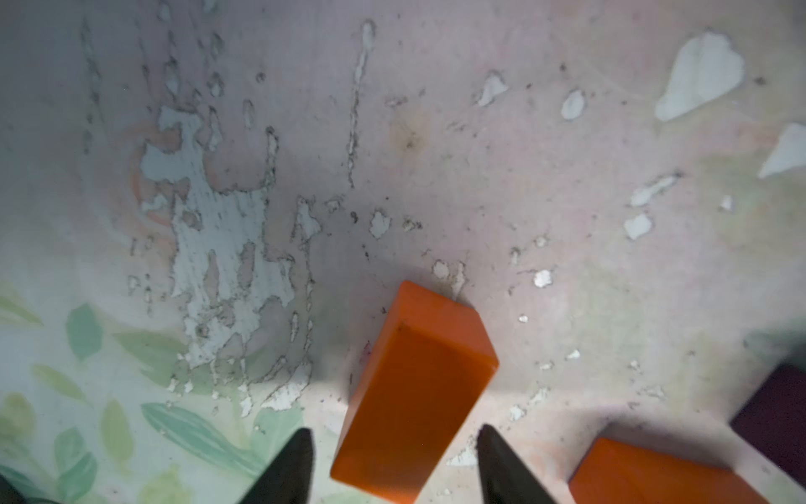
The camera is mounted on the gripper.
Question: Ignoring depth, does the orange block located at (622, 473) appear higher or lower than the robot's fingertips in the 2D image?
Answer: lower

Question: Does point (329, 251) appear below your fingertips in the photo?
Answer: no

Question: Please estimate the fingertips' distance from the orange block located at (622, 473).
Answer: approximately 8.2 cm

